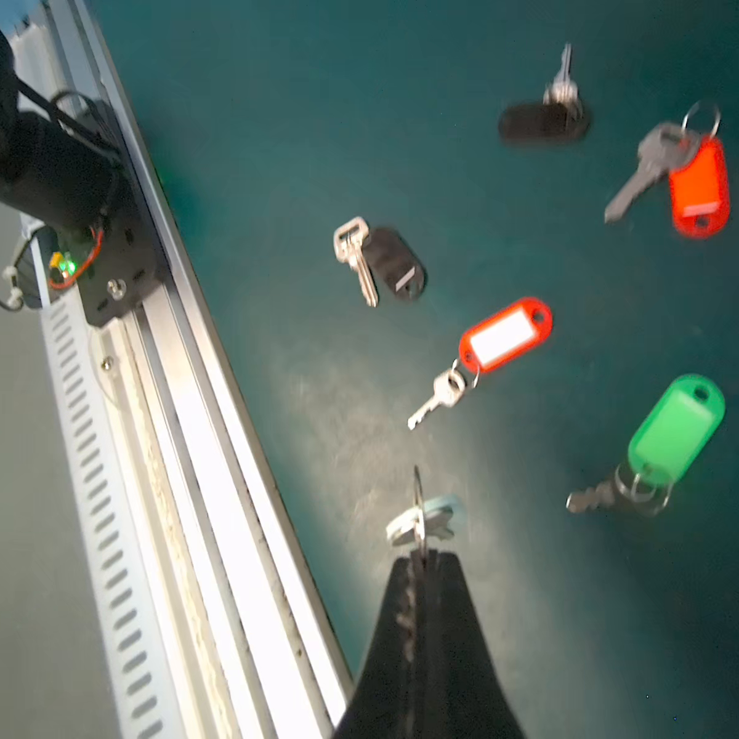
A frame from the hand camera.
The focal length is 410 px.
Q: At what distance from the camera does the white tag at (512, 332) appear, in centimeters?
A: 20.7
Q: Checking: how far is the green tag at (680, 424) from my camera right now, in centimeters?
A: 17.6
